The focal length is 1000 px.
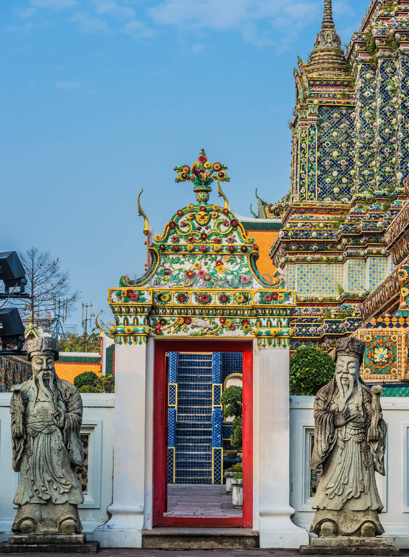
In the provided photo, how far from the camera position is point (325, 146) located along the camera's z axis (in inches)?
1126

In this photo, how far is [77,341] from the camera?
202 feet

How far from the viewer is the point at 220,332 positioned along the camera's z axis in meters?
12.5

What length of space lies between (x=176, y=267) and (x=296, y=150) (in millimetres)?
17303

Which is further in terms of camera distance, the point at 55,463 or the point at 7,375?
the point at 7,375

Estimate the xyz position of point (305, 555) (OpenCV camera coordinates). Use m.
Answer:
(1.12, 3.08, 11.16)

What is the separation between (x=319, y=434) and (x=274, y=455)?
106 centimetres

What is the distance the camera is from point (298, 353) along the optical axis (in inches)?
774

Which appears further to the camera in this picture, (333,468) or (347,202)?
(347,202)

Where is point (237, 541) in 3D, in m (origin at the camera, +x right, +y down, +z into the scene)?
(0.39, 3.11, 11.88)

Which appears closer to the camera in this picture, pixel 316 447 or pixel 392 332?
pixel 316 447

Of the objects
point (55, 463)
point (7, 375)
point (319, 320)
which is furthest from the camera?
point (319, 320)

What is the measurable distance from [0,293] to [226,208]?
3.27 m

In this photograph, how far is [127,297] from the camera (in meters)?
12.4

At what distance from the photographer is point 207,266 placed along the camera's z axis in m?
12.7

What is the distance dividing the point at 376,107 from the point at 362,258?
14.0 feet

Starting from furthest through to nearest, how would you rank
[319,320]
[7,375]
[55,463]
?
[319,320]
[7,375]
[55,463]

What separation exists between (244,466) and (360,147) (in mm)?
16535

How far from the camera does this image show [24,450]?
37.1 ft

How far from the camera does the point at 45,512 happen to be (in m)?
11.2

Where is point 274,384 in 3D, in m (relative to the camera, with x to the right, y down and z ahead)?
(0.86, 1.30, 12.29)

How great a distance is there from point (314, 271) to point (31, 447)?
57.1 feet

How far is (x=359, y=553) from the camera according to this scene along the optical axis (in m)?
11.1
